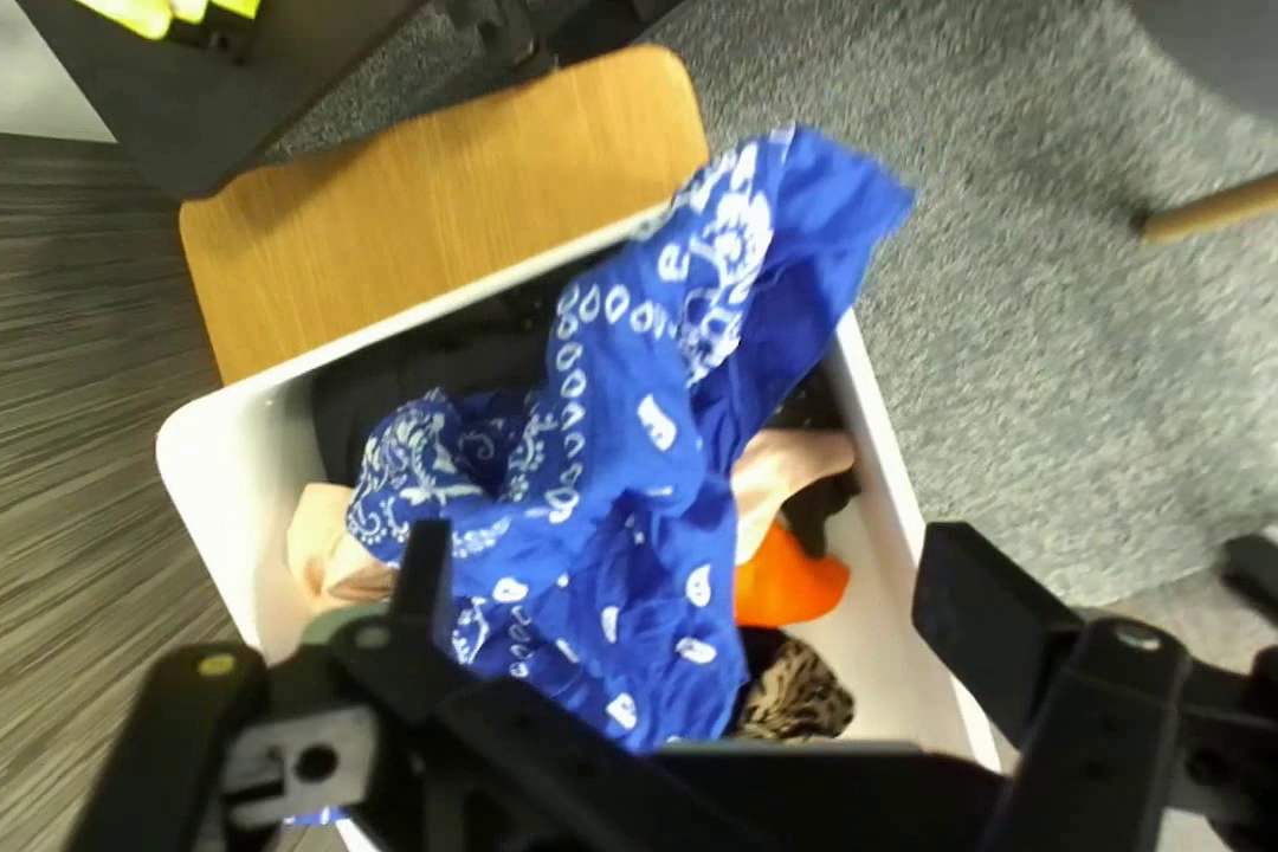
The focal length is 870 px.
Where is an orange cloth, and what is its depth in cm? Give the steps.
Pixel: (791, 587)
Endpoints: (762, 626), (807, 555)
Size in the image = √((807 - 762)² + (626 - 555)²) = 84 px
Actual size ≈ 4.7 cm
Distance = focal length × actual size / size in the image = 870 × 4.7 / 84 = 48.7 cm
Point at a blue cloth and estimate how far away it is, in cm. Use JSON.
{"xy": [570, 471], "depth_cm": 27.0}
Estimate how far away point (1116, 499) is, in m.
1.103
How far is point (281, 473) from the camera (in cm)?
44.3
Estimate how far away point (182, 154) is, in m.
0.412
